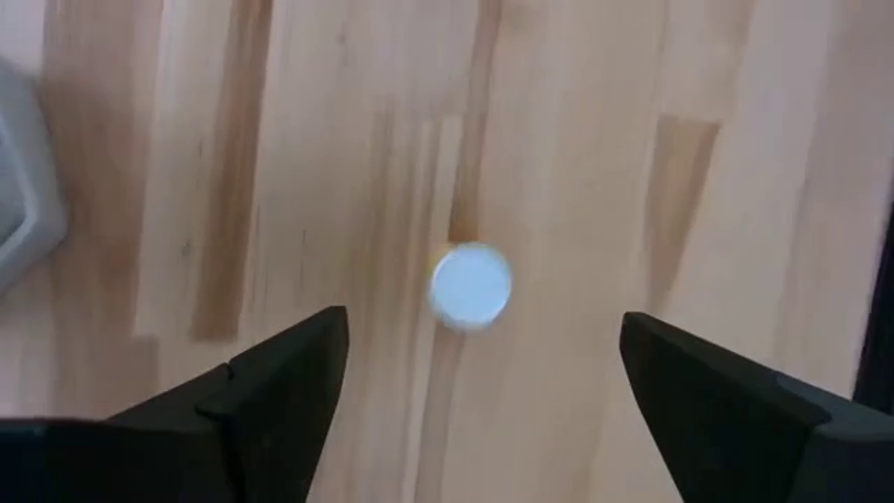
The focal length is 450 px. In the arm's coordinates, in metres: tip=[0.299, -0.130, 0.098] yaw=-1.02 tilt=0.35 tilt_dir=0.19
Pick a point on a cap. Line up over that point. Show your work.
Cap: at (470, 285)
Spot straight below the gripper: (462, 308)
Error right in the picture ≈ 0.002 m
Error up in the picture ≈ 0.008 m
Picture right, in the arm's axes = (cos(yaw), sin(yaw)) = (cos(-1.02), sin(-1.02)) = (0.523, -0.852)
Picture up, in the arm's axes = (-sin(yaw), cos(yaw)) = (0.852, 0.523)
Move = error right × picture right + error up × picture up = 0.002 × (0.523, -0.852) + 0.008 × (0.852, 0.523) = (0.008, 0.002) m
Target = tip + move = (0.299, -0.130) + (0.008, 0.002) = (0.307, -0.128) m
Distance to move = √(0.008² + 0.002²) = 0.008 m
Lined up to begin with (within 0.02 m)? 0.008 < 0.02, so yes
